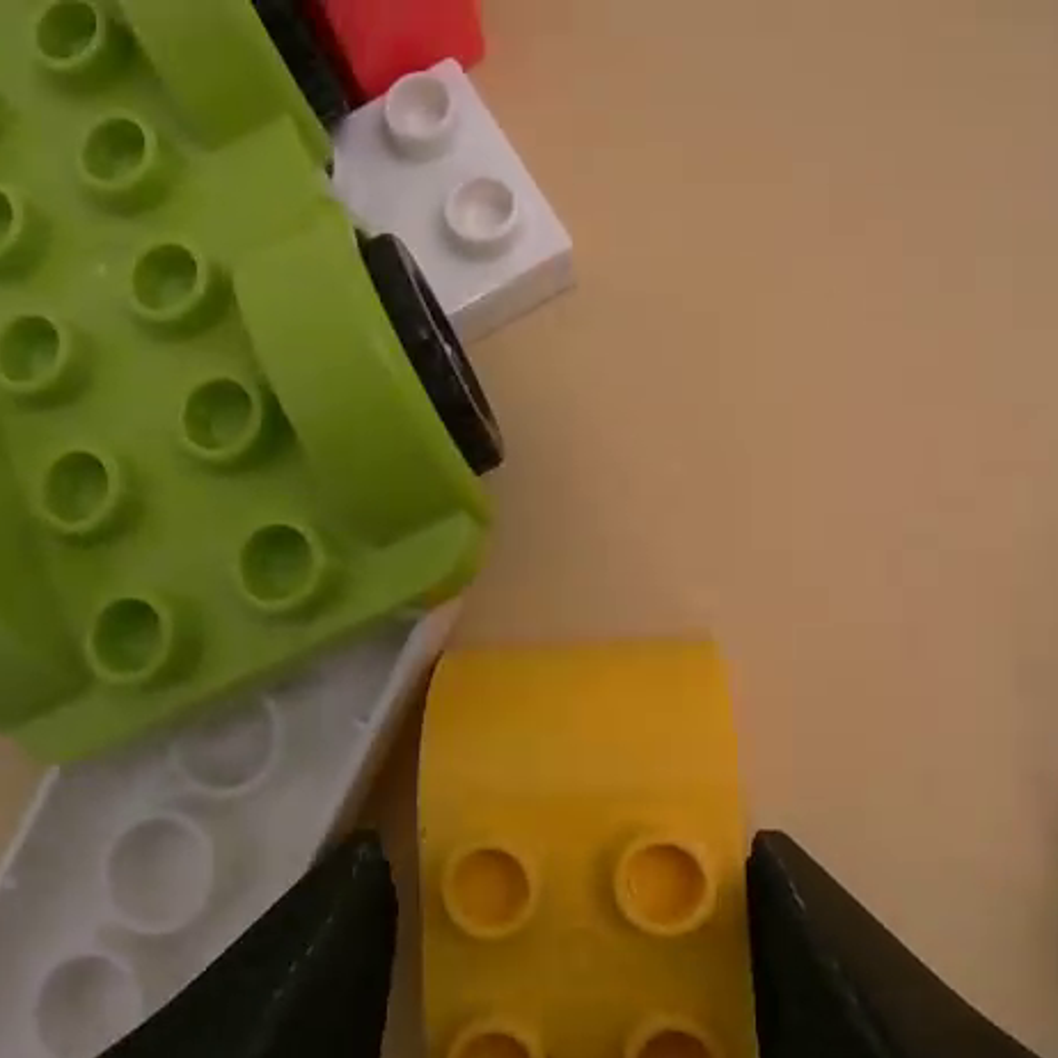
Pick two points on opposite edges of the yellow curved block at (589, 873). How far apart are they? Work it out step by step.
Real size ~ 3.1 cm
Edge pixels: (420, 881), (745, 866)
Size in the image = sqrt((745 - 420)**2 + (881 - 866)**2) = 325 px
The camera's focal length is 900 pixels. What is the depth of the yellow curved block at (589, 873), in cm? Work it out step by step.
Distance = focal length * real size / size in the image = 900 * 3.1 / 325 = 8.6 cm
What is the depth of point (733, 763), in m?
0.09
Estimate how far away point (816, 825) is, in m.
0.10
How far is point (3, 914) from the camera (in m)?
0.10
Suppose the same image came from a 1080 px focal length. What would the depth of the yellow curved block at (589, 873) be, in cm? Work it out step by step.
Distance = focal length * real size / size in the image = 1080 * 3.1 / 325 = 10.3 cm
